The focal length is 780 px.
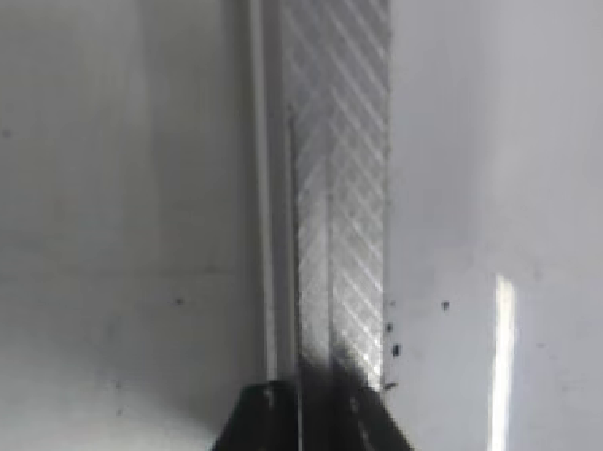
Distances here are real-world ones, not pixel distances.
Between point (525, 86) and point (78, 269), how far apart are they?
7.3 centimetres

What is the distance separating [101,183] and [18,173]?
0.011m

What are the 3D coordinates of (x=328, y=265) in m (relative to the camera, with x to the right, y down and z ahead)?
(0.004, 0.006, 0.113)

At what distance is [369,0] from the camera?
4.14 inches

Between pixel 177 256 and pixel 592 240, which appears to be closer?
pixel 177 256

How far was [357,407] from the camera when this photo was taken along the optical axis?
0.350 ft

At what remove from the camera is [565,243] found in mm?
135

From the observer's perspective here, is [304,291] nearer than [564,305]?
Yes

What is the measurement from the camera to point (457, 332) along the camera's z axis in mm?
133

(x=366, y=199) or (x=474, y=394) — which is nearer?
(x=366, y=199)

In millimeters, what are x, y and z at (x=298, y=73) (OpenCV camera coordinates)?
(0, -20, 105)

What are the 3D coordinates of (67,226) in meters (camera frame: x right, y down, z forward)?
(-0.032, 0.000, 0.106)

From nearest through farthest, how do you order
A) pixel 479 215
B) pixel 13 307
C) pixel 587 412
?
pixel 13 307 → pixel 479 215 → pixel 587 412

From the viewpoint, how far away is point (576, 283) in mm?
139

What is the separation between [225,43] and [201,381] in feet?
0.168

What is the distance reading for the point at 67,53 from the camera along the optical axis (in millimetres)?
99

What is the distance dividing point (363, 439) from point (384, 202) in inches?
1.35

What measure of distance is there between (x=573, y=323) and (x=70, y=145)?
0.303 ft

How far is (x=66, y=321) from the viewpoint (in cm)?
11.0

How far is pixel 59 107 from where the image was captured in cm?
10.1

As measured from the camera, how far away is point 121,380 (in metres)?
0.116

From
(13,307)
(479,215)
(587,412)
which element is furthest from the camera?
(587,412)
